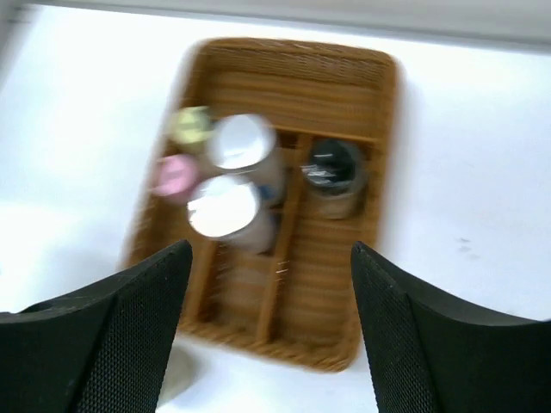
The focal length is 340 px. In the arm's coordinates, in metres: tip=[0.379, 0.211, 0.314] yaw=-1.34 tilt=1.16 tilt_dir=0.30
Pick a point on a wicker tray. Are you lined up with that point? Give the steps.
Wicker tray: at (281, 305)
Spot straight below the gripper: (317, 283)
Gap right in the image ~ -0.044 m
Gap up in the image ~ -0.027 m
Image right, in the arm's axes = (cos(yaw), sin(yaw)) = (cos(-1.34), sin(-1.34)) = (0.229, -0.973)
Image up, in the arm's axes = (-sin(yaw), cos(yaw)) = (0.973, 0.229)
Move = gap right * image right + gap up * image up = -0.044 * (0.229, -0.973) + (-0.027) * (0.973, 0.229) = (-0.036, 0.037) m
Target = tip + move = (0.379, 0.211) + (-0.036, 0.037) = (0.343, 0.248) m
Distance to move = sqrt((-0.036)**2 + 0.037**2) = 0.052 m
Lined up (within 0.02 m)? 0.052 >= 0.02, so no
